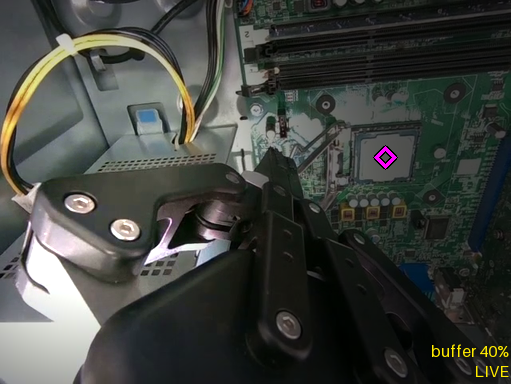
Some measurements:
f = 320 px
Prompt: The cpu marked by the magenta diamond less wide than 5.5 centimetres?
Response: Yes

